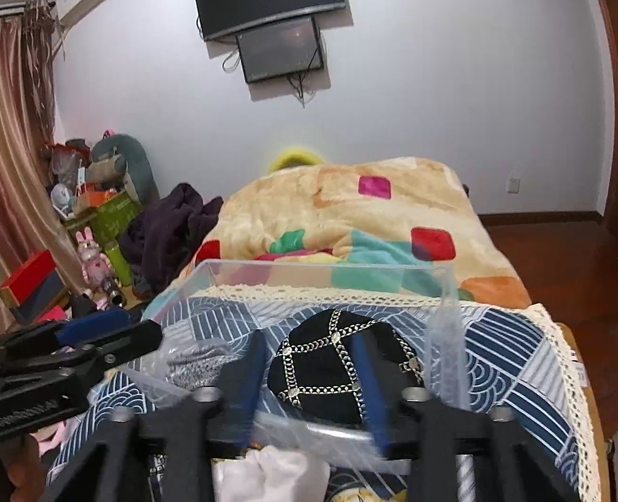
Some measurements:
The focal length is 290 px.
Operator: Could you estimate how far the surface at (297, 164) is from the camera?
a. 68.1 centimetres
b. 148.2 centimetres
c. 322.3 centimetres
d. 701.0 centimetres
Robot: b.
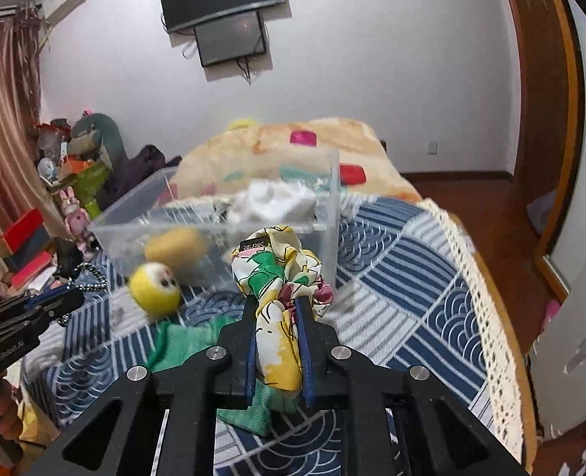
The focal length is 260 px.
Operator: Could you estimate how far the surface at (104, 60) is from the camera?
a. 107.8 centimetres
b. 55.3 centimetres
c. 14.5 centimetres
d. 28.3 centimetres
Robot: a.
